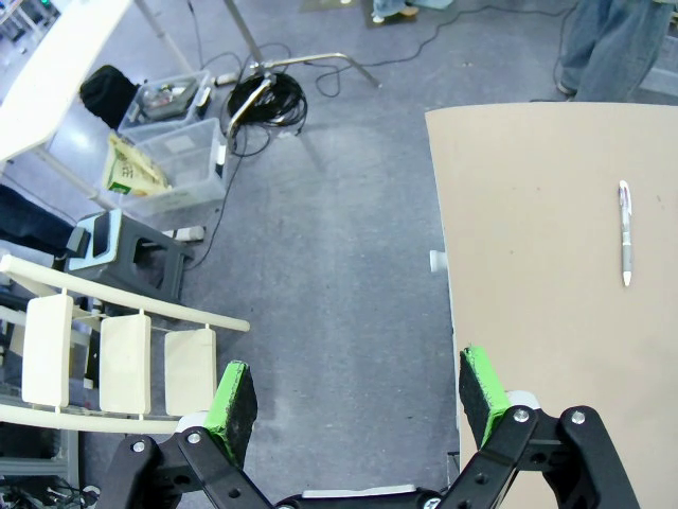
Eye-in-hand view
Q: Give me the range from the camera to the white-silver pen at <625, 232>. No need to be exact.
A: 0.4 m.
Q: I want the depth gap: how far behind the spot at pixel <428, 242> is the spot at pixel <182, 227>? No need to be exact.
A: 0.3 m.
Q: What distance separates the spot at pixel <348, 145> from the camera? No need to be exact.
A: 1.6 m.
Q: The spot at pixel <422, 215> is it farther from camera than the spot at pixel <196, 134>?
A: No.
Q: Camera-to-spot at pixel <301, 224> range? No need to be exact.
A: 1.5 m.
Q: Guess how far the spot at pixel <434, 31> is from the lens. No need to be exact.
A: 1.7 m.
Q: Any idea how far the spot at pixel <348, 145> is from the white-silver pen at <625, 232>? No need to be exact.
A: 1.3 m.
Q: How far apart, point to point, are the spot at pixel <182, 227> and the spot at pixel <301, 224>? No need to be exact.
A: 0.6 m.
